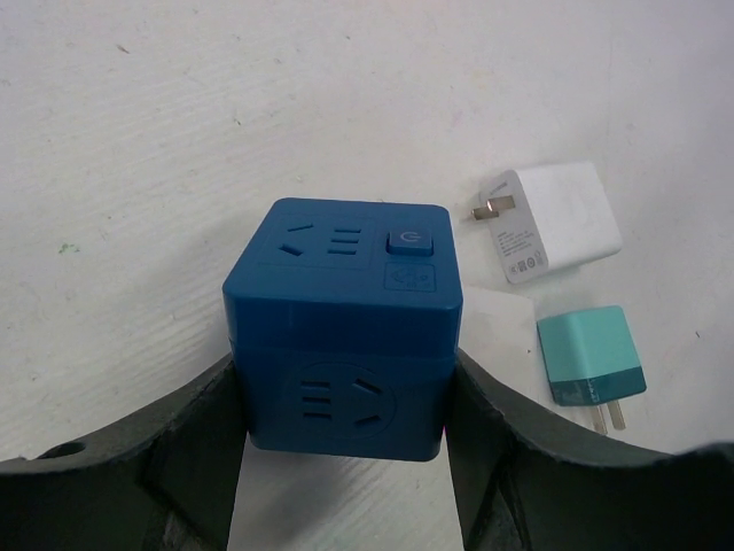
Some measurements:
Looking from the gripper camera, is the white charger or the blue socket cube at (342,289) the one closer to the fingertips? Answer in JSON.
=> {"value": "blue socket cube"}
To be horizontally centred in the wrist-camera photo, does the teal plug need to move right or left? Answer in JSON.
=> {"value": "left"}
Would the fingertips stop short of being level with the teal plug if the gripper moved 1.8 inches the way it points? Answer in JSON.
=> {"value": false}
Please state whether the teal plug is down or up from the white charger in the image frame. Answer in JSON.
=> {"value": "down"}
